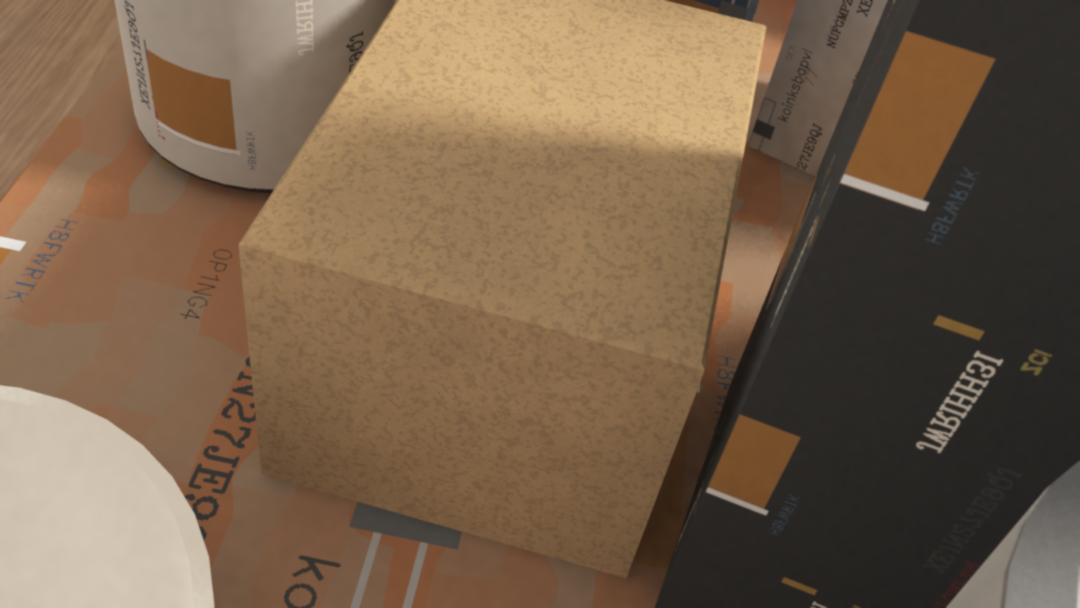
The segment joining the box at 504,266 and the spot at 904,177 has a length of 7.2 centimeters.
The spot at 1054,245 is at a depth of 12.7 centimeters.
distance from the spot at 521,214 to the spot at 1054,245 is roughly 8.9 centimeters
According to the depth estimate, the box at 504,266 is 18.0 centimeters from the camera.
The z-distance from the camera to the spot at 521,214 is 18.9 centimeters.
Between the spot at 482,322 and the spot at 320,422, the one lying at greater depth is the spot at 320,422.
